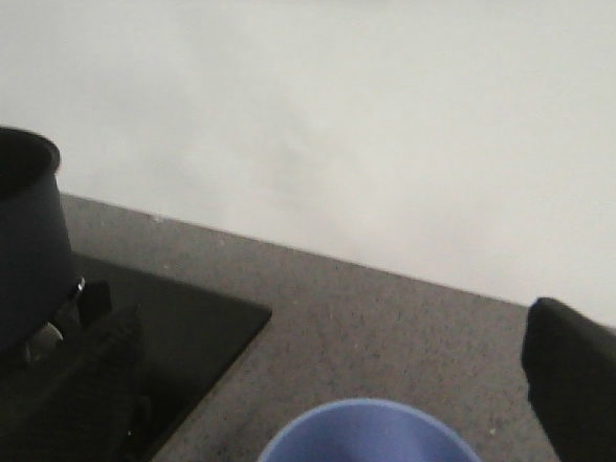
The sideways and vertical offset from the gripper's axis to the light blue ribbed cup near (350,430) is 0.005 metres right and 0.100 metres down.
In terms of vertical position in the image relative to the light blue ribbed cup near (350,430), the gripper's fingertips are further up.
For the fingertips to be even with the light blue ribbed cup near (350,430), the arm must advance 0.075 metres.
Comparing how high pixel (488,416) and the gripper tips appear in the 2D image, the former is lower.
